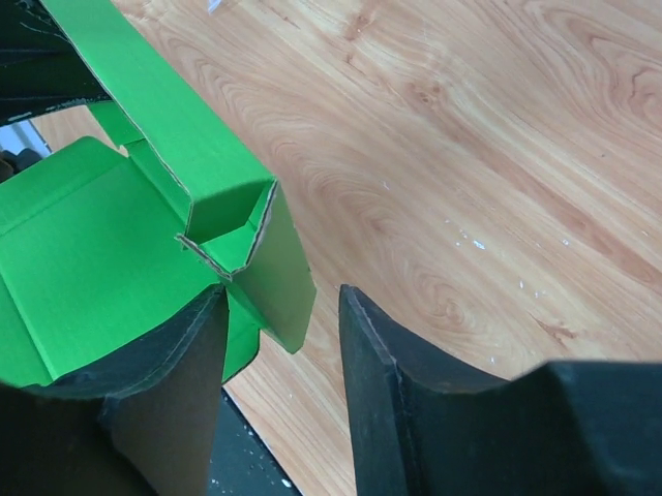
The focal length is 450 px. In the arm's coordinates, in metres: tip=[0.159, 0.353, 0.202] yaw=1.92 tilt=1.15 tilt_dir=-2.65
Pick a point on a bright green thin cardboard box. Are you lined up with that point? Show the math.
Bright green thin cardboard box: pixel (118, 231)
Where the gripper would land if lowered straight down: (265, 299)
Offset right in the image ≈ -0.081 m
Offset up in the image ≈ 0.037 m
Image right, in the arm's axes = (cos(yaw), sin(yaw)) = (cos(1.92), sin(1.92)) = (-0.342, 0.940)
Image up, in the arm's axes = (-sin(yaw), cos(yaw)) = (-0.940, -0.342)
Move = offset right × image right + offset up × image up = -0.081 × (-0.342, 0.940) + 0.037 × (-0.940, -0.342) = (-0.007, -0.089) m
Goal = tip + move = (0.159, 0.353) + (-0.007, -0.089) = (0.152, 0.264) m
Distance to move = √((-0.007)² + (-0.089)²) = 0.089 m
Lined up (within 0.02 m)? 0.089 ≥ 0.02, so no
